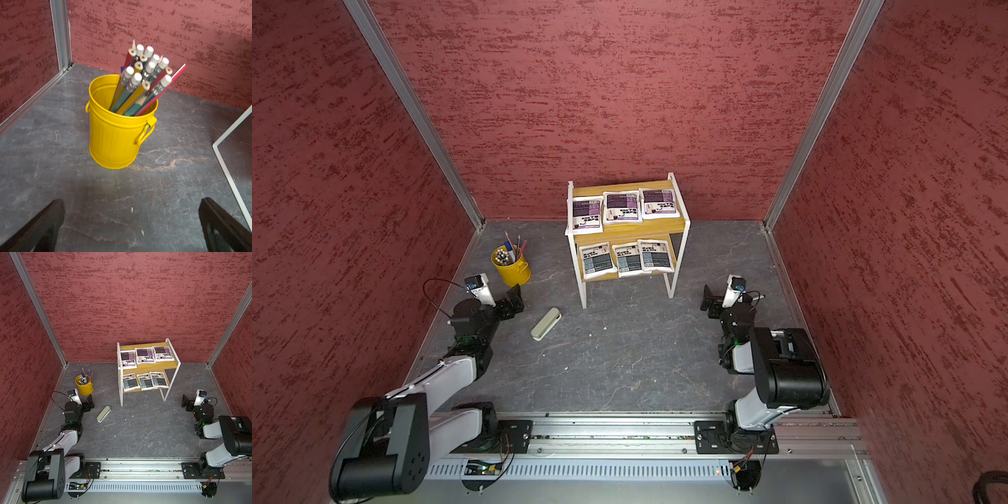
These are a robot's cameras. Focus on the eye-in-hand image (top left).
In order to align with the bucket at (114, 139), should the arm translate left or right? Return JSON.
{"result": "left"}
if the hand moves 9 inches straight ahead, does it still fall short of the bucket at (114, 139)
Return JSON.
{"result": false}
